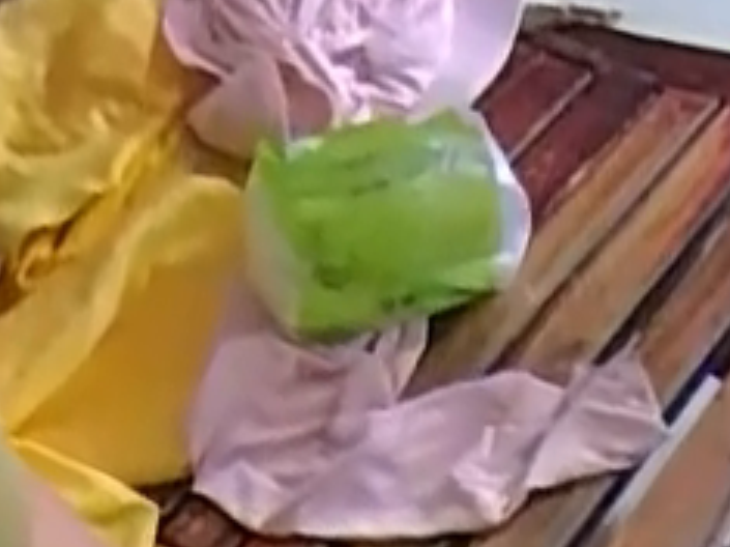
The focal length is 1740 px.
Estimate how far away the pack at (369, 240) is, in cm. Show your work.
Edges: (243, 222), (531, 222)
True size ≈ 14.2 cm
Size in the image = 531 − 243 = 288 px
Depth = focal length × true size ÷ size in the image = 1740 × 14.2 ÷ 288 = 85.8 cm
